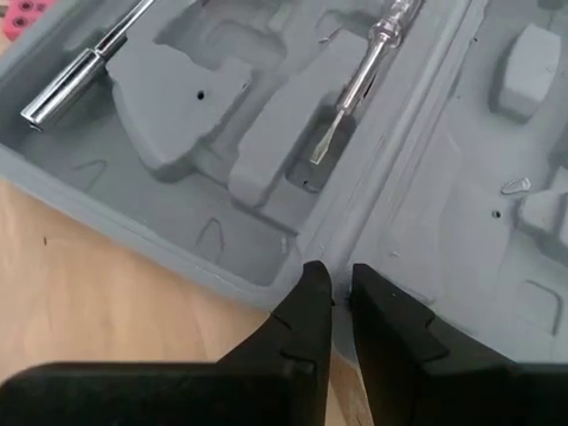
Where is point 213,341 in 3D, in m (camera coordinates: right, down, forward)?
(-0.023, 0.042, 0.127)

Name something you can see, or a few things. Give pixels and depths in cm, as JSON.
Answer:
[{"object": "seated screwdriver", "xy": [359, 72], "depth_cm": 14.4}]

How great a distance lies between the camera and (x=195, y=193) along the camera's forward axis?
140 millimetres

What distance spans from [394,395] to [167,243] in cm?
8.0

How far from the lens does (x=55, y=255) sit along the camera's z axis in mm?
134

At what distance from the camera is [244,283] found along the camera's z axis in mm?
116

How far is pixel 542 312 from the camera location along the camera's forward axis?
0.413 feet

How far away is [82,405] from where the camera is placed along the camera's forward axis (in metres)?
0.036

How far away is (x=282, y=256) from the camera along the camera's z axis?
0.439 feet

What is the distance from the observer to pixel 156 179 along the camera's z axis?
0.457ft

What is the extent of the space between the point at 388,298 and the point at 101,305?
0.097 metres

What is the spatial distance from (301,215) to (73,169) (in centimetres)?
8.2

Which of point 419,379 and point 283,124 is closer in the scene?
point 419,379

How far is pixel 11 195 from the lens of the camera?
0.461ft

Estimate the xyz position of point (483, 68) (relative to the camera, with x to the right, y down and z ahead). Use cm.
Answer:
(8.8, -6.4, 16.2)

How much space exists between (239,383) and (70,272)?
11.9 cm

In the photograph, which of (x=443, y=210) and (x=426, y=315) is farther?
(x=443, y=210)
